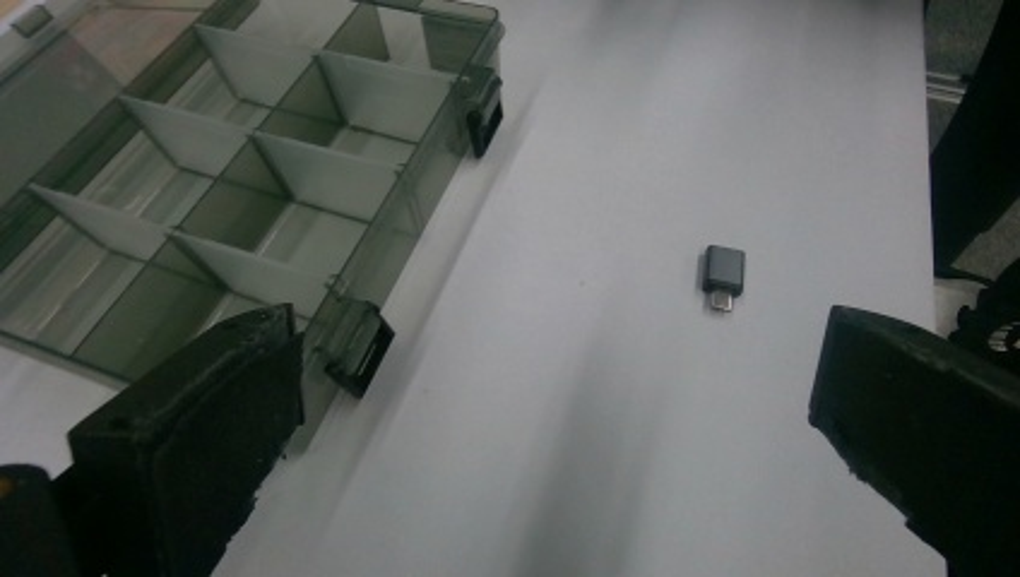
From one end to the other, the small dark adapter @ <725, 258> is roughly 2.5cm.
